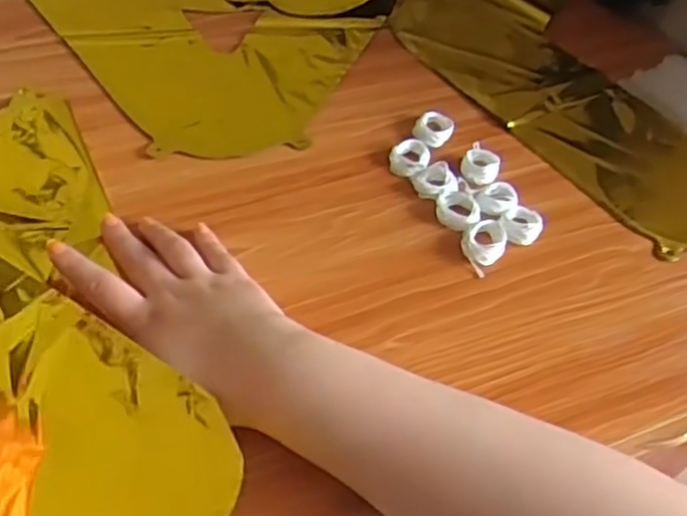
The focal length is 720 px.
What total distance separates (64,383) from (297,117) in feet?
0.902

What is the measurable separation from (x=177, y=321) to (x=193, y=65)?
0.883 ft

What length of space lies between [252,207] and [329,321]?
10.3 centimetres

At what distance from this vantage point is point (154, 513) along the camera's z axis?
1.107ft

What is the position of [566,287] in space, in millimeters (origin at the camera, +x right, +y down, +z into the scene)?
(146, 19, 481)

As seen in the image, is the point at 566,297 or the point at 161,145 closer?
the point at 566,297

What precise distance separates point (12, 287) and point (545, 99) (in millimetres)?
445

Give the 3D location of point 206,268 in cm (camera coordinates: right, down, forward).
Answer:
(-8.3, 0.6, 43.3)

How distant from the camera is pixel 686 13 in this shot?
0.637 metres

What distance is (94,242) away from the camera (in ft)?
1.535

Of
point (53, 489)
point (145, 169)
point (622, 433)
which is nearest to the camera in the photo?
point (53, 489)

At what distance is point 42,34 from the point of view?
1.948 feet

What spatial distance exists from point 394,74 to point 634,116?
0.671 ft

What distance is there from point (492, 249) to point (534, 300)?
4.3 cm

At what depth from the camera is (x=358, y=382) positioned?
35.3 centimetres

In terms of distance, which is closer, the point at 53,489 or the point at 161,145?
the point at 53,489

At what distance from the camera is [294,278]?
0.468 meters

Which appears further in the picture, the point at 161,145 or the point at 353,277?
the point at 161,145

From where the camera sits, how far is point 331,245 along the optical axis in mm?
489

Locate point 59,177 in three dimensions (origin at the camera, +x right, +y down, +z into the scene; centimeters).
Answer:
(-19.9, -5.7, 49.7)

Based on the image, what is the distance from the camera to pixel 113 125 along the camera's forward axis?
536 millimetres

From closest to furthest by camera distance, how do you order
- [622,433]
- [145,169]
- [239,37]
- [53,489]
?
[53,489]
[622,433]
[145,169]
[239,37]

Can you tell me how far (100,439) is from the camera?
36.0 centimetres
